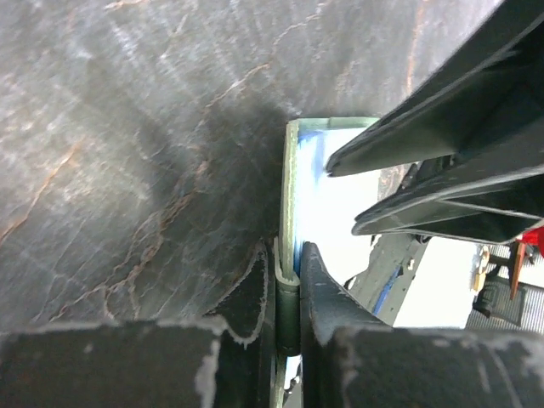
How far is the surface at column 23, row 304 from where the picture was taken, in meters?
0.098 meters
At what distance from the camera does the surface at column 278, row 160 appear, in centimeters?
17.0 centimeters
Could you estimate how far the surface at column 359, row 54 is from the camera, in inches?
8.4 inches
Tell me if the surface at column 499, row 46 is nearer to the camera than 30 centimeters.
yes
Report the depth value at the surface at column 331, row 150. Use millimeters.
178 millimeters
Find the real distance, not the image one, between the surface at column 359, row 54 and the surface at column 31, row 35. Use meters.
0.172 meters
